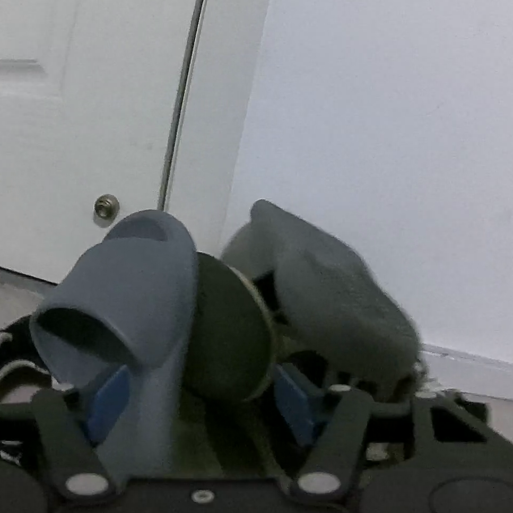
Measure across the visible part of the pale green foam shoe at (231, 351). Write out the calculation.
True size ~ 8.1 cm
Endpoints: (225, 403), (241, 274)
Size in pixels = sqrt((241 - 225)**2 + (403 - 274)**2) = 130 px
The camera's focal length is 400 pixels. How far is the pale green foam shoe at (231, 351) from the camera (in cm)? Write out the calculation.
Depth = focal length * true size / size in pixels = 400 * 8.1 / 130 = 24.9 cm
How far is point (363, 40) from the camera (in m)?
0.34
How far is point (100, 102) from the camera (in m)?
0.41
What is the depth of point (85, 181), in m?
0.45
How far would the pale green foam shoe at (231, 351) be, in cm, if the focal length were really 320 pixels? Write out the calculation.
Depth = focal length * true size / size in pixels = 320 * 8.1 / 130 = 19.9 cm
